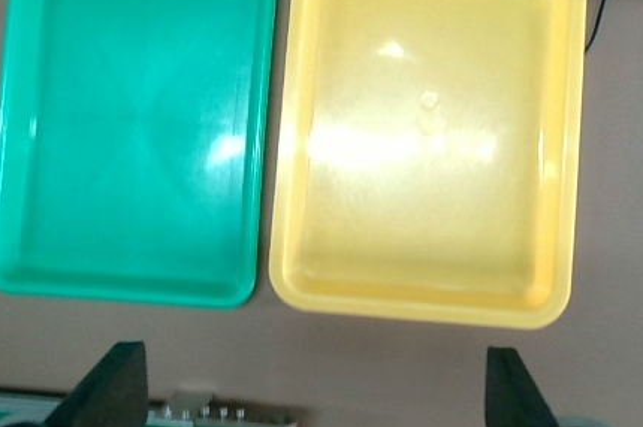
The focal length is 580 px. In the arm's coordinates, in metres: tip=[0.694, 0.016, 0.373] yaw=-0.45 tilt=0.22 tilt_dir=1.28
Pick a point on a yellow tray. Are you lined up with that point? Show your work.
Yellow tray: pixel (426, 166)
Where the gripper would land: (359, 253)
Gap right in the image ≈ 0.064 m
Gap up in the image ≈ 0.080 m
Image right, in the arm's axes = (cos(yaw), sin(yaw)) = (cos(-0.45), sin(-0.45)) = (0.900, -0.435)
Image up, in the arm's axes = (-sin(yaw), cos(yaw)) = (0.435, 0.900)
Move = gap right × image right + gap up × image up = 0.064 × (0.900, -0.435) + 0.080 × (0.435, 0.900) = (0.092, 0.044) m
Target = tip + move = (0.694, 0.016) + (0.092, 0.044) = (0.786, 0.060) m
Distance to move = √(0.092² + 0.044²) = 0.102 m
Lined up (within 0.02 m)? 0.102 ≥ 0.02, so no
